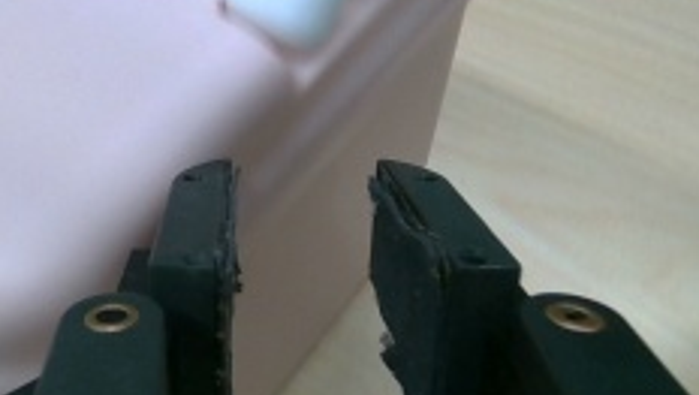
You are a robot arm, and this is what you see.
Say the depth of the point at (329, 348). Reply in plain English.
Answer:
Approximately 23.9 centimetres.
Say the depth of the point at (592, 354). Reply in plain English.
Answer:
Approximately 6.8 centimetres.
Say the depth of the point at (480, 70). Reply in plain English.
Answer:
Approximately 30.9 centimetres.
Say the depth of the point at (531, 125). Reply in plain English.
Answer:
Approximately 29.4 centimetres.
